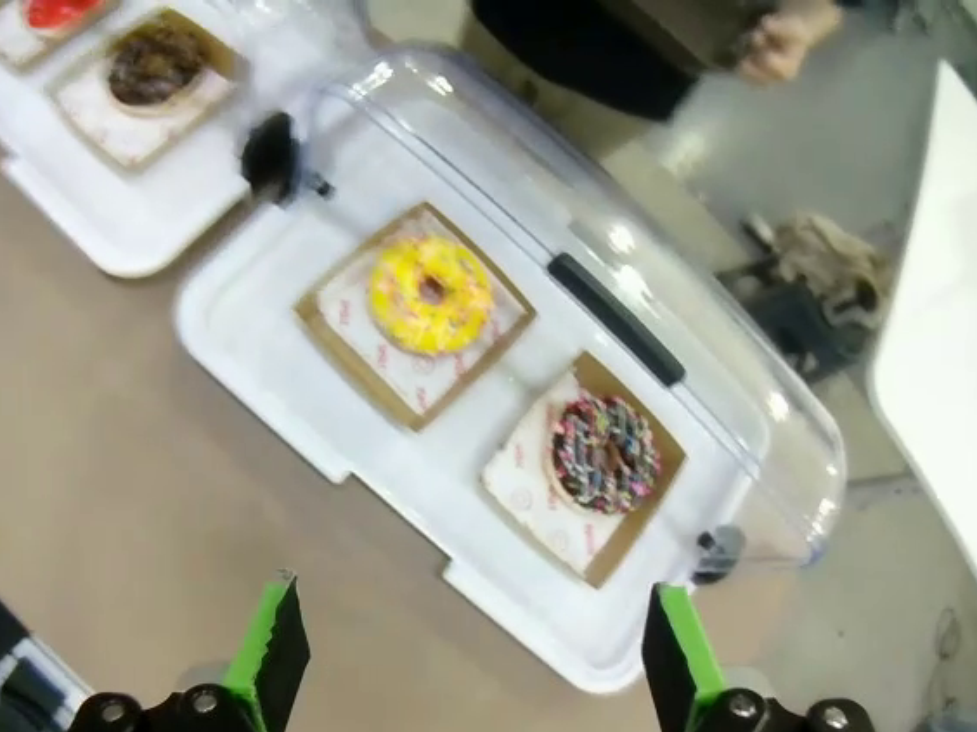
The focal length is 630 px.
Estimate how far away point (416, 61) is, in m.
0.329
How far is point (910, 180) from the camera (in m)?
2.150
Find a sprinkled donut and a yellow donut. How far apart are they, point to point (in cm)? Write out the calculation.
Sprinkled donut: at (605, 462), depth ~ 47.5 cm
Yellow donut: at (428, 284), depth ~ 47.6 cm
Offset in the image plane ~ 19.3 cm
Depth offset = 47.6 - 47.5 = 0.1 cm
Total distance = sqrt(offset in the image plane**2 + depth offset**2) = sqrt(19.3**2 + 0.1**2) = 19.3 cm
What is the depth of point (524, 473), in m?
0.480
